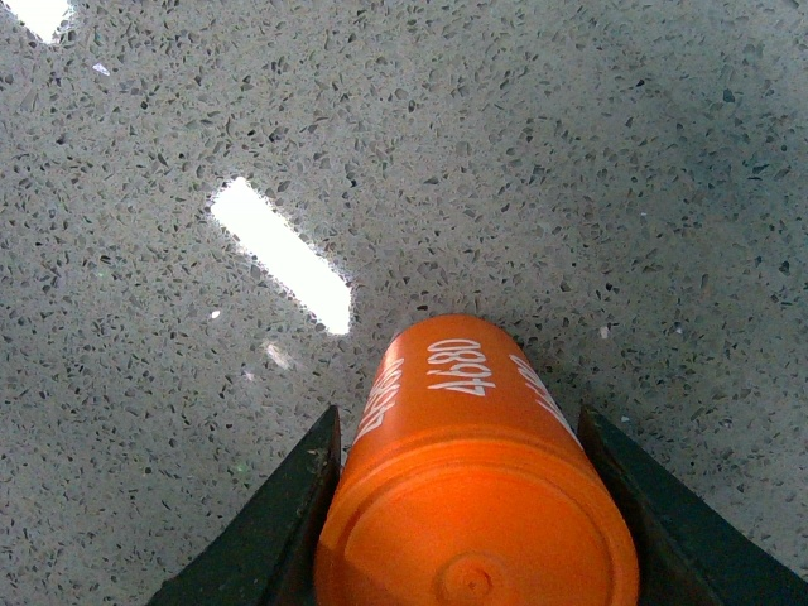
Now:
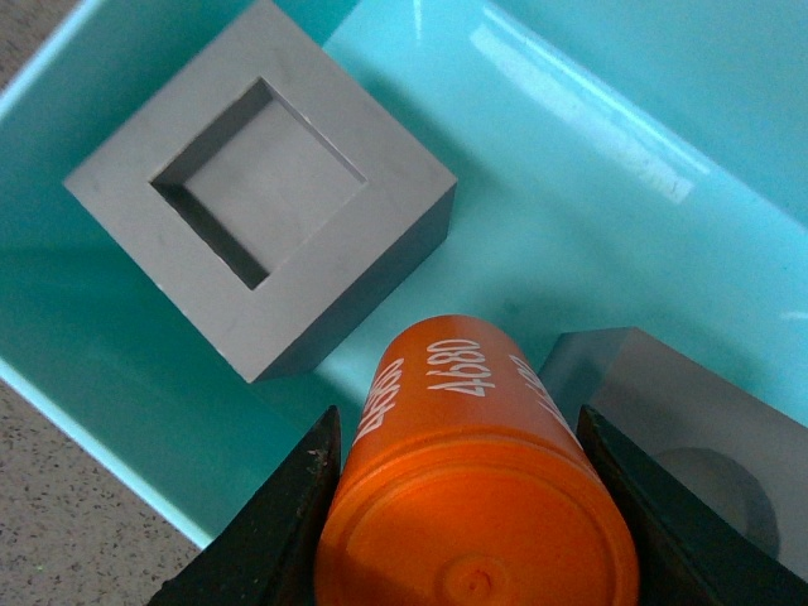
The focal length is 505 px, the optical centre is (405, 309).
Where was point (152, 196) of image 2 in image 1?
out of view
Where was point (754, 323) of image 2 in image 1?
out of view
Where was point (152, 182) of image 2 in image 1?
out of view
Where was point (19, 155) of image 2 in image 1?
out of view
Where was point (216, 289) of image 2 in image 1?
out of view
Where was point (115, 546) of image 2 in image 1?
[354, 31]
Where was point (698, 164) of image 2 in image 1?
out of view
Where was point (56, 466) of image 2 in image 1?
out of view
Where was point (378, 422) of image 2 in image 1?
moved
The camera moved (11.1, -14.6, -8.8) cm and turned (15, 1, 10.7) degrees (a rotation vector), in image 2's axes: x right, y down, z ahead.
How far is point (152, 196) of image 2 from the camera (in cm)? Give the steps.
Same point in image 1: out of view, so can't triangulate
Estimated depth ~ 16.0 cm
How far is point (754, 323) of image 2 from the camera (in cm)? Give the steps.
Same point in image 1: out of view, so can't triangulate
Estimated depth ~ 22.7 cm
